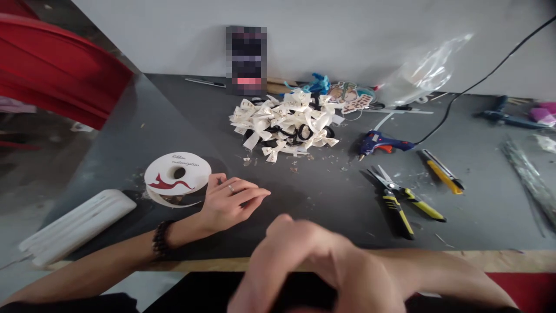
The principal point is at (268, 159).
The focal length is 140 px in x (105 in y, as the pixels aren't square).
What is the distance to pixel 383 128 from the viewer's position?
39.2 centimetres

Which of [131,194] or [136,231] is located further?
[131,194]

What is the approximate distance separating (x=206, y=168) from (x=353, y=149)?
0.362 metres

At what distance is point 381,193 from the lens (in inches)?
12.50

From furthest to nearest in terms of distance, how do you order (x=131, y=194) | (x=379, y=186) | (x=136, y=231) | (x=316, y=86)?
1. (x=316, y=86)
2. (x=379, y=186)
3. (x=131, y=194)
4. (x=136, y=231)

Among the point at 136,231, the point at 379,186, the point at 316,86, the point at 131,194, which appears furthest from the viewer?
the point at 316,86

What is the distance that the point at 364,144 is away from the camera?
338 millimetres

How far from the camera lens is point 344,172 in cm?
32.9

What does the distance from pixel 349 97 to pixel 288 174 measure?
0.339m

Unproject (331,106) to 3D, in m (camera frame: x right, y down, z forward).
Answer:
(0.148, -0.166, 0.322)

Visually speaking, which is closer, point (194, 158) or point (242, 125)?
point (194, 158)

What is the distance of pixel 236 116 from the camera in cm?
32.6

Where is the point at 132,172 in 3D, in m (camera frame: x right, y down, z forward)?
(-0.292, 0.036, 0.296)

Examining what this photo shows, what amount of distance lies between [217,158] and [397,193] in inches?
16.90

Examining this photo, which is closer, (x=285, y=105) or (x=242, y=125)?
(x=285, y=105)

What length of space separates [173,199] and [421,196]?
0.556 m

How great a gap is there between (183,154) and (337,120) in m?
0.403

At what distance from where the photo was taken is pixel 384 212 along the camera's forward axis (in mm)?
304

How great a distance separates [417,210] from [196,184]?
1.599 feet

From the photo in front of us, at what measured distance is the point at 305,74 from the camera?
15.92 inches

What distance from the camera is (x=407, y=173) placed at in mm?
345

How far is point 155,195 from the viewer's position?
10.69 inches

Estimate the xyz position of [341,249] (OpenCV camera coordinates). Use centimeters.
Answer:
(4.9, 7.9, 9.1)
